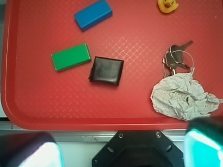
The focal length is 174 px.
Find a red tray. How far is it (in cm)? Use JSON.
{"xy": [39, 106], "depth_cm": 28.5}
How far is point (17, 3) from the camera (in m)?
0.296
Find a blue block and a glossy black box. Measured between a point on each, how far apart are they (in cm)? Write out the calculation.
Blue block: pixel (93, 13), depth ≈ 28.8 cm
Glossy black box: pixel (107, 71), depth ≈ 27.2 cm
Gap in the image plane ≈ 10.2 cm
Depth gap = 28.8 - 27.2 = 1.6 cm
Total distance = sqrt(gap in the image plane^2 + depth gap^2) = sqrt(10.2^2 + 1.6^2) = 10.3 cm
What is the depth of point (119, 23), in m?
0.301
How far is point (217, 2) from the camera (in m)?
0.311
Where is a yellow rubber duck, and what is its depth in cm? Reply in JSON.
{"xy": [168, 3], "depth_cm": 28.3}
